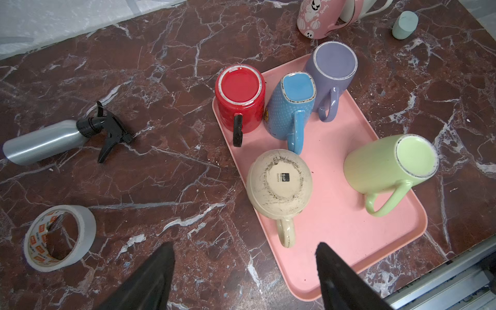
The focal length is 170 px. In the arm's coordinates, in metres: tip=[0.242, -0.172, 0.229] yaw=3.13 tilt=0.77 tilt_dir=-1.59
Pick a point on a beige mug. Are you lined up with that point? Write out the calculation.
Beige mug: pixel (279, 185)
Where the gripper would land if lowered vertically: (244, 226)
Offset right in the image ≈ 0.047 m
Offset up in the image ≈ 0.054 m
Image right, in the arm's axes = (cos(yaw), sin(yaw)) = (cos(3.13), sin(3.13)) = (-1.000, 0.012)
Image up, in the arm's axes = (-sin(yaw), cos(yaw)) = (-0.012, -1.000)
Move = offset right * image right + offset up * image up = 0.047 * (-1.000, 0.012) + 0.054 * (-0.012, -1.000) = (-0.048, -0.053) m
Target = tip + move = (0.242, -0.172) + (-0.048, -0.053) = (0.194, -0.225) m
Distance to move = sqrt((-0.048)^2 + (-0.053)^2) = 0.072 m
Lined up (within 0.02 m)? 0.072 >= 0.02, so no
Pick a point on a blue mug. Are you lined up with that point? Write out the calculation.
Blue mug: pixel (290, 106)
Where the gripper would land if lowered vertically: (244, 226)
Offset right in the image ≈ 0.067 m
Offset up in the image ≈ 0.160 m
Image right, in the arm's axes = (cos(yaw), sin(yaw)) = (cos(3.13), sin(3.13)) = (-1.000, 0.012)
Image up, in the arm's axes = (-sin(yaw), cos(yaw)) = (-0.012, -1.000)
Move = offset right * image right + offset up * image up = 0.067 * (-1.000, 0.012) + 0.160 * (-0.012, -1.000) = (-0.069, -0.159) m
Target = tip + move = (0.242, -0.172) + (-0.069, -0.159) = (0.173, -0.331) m
Distance to move = sqrt((-0.069)^2 + (-0.159)^2) = 0.173 m
Lined up (within 0.02 m)? 0.173 >= 0.02, so no
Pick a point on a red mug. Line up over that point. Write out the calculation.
Red mug: pixel (240, 84)
Where the gripper would land if lowered vertically: (244, 226)
Offset right in the image ≈ -0.007 m
Offset up in the image ≈ 0.204 m
Image right, in the arm's axes = (cos(yaw), sin(yaw)) = (cos(3.13), sin(3.13)) = (-1.000, 0.012)
Image up, in the arm's axes = (-sin(yaw), cos(yaw)) = (-0.012, -1.000)
Move = offset right * image right + offset up * image up = -0.007 * (-1.000, 0.012) + 0.204 * (-0.012, -1.000) = (0.005, -0.204) m
Target = tip + move = (0.242, -0.172) + (0.005, -0.204) = (0.247, -0.376) m
Distance to move = sqrt(0.005^2 + (-0.204)^2) = 0.204 m
Lined up before the move (within 0.02 m)? 0.204 >= 0.02, so no
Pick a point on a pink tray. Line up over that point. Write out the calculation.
Pink tray: pixel (334, 221)
Where the gripper would land if lowered vertically: (244, 226)
Offset right in the image ≈ 0.160 m
Offset up in the image ≈ 0.007 m
Image right, in the arm's axes = (cos(yaw), sin(yaw)) = (cos(3.13), sin(3.13)) = (-1.000, 0.012)
Image up, in the arm's axes = (-sin(yaw), cos(yaw)) = (-0.012, -1.000)
Move = offset right * image right + offset up * image up = 0.160 * (-1.000, 0.012) + 0.007 * (-0.012, -1.000) = (-0.160, -0.005) m
Target = tip + move = (0.242, -0.172) + (-0.160, -0.005) = (0.082, -0.177) m
Distance to move = sqrt((-0.160)^2 + (-0.005)^2) = 0.160 m
Lined up before the move (within 0.02 m)? 0.160 >= 0.02, so no
